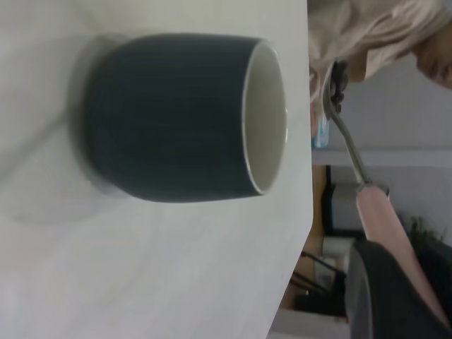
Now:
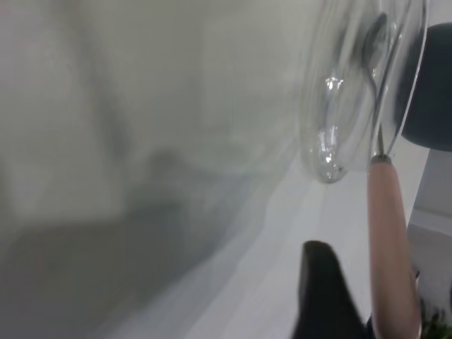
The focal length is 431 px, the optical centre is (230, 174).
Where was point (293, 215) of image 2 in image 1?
out of view
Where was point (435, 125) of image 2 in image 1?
[140, 180]
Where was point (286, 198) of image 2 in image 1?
out of view
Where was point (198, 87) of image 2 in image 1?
out of view
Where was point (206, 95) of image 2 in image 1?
out of view
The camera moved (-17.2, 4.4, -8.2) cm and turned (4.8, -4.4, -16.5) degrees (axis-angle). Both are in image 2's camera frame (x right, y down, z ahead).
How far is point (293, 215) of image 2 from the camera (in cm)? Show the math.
Match in image 1: out of view, so can't triangulate
Estimated depth ~ 21.2 cm
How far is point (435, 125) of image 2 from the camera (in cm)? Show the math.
Match in image 1: (140, 180)
Lens distortion: small
Without the rotation = (140, 180) rotated by (-4.8, 4.4, 16.5) degrees = (170, 195)
Disparity in x = 170 - 435 = -265 px
Pixels from centre = 170 - 230 = -60 px
Depth = (focal length * move right - pixels from centre * move ahead) / disparity = (431 * (-17.2) - (-60) * (-8.2)) / (-265) = (-7413.2 - 492) / (-265) = -7905.2 / (-265) = 29.8 cm
